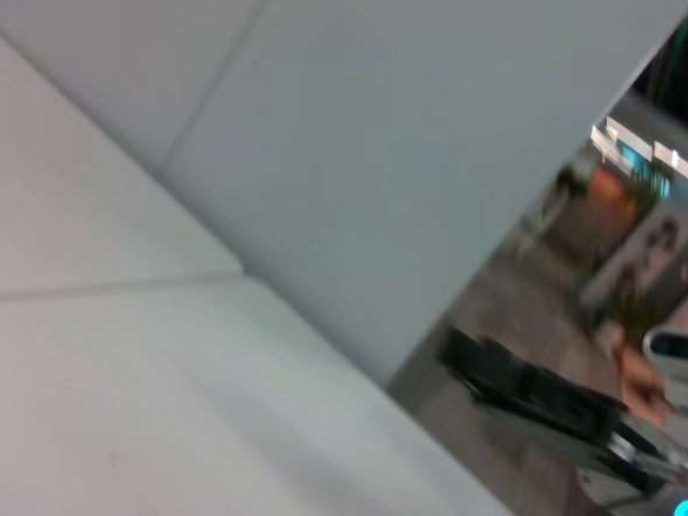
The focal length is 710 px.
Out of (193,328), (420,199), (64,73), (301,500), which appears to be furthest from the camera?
(64,73)

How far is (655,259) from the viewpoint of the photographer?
255.65 inches

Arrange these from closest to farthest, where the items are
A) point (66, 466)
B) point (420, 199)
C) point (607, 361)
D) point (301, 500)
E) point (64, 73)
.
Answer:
point (66, 466), point (301, 500), point (420, 199), point (64, 73), point (607, 361)

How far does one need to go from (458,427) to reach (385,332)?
2.056 meters

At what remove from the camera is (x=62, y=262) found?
579mm

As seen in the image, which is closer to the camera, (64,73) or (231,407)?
(231,407)

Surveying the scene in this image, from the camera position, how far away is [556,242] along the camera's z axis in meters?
6.757

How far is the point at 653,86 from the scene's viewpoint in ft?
20.389

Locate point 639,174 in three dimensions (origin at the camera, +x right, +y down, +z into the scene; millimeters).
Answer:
(2634, -747, 6480)

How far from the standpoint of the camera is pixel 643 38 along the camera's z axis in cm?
67.8

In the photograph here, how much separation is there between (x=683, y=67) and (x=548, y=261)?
197.7 centimetres

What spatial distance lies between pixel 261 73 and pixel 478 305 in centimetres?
401.7

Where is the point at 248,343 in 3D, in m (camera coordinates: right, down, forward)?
(-0.089, 0.080, 0.666)

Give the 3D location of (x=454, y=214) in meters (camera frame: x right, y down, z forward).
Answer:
(0.116, -0.046, 0.756)

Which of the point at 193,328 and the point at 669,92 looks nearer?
the point at 193,328

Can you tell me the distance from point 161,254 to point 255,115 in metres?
0.216

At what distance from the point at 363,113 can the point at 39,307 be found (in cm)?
40.9

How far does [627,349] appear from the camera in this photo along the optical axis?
6.548m

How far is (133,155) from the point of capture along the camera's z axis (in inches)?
35.45

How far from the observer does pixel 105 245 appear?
2.139ft

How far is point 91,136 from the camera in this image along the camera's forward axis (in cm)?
87.1

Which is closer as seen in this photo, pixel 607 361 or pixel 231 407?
pixel 231 407

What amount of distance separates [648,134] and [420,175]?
6303 millimetres
